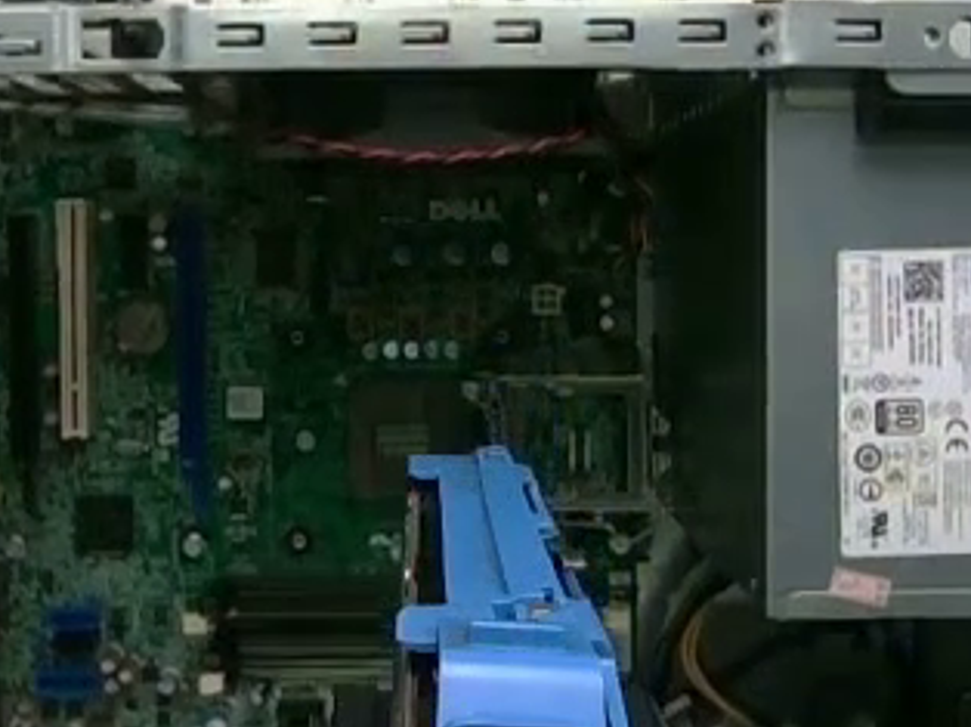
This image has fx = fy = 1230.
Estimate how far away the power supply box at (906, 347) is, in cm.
30.9
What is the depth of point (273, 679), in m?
0.447
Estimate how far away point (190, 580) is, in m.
0.449
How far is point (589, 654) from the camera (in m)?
0.130
